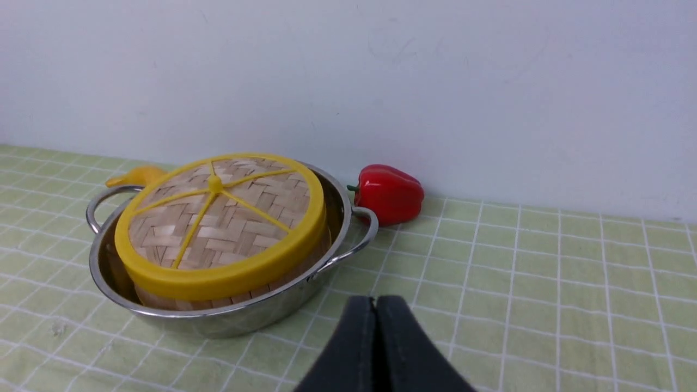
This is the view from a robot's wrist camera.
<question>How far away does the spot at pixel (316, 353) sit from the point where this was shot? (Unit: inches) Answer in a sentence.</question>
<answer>Relative to the camera, the spot at pixel (316, 353) sits at a depth of 19.3 inches.</answer>
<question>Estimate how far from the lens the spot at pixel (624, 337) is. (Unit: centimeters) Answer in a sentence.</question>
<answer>Seen from the camera, the spot at pixel (624, 337) lies at a depth of 47.8 centimeters.</answer>
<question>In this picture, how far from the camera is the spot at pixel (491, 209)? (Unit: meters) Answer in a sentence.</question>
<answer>The camera is separated from the spot at pixel (491, 209) by 0.660 meters.</answer>
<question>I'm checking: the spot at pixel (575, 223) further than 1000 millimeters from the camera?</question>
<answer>no</answer>
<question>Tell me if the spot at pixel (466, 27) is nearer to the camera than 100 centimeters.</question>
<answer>yes</answer>
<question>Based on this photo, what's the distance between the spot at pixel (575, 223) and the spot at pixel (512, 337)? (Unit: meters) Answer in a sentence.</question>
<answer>The vector from the spot at pixel (575, 223) to the spot at pixel (512, 337) has a length of 0.213 meters.</answer>
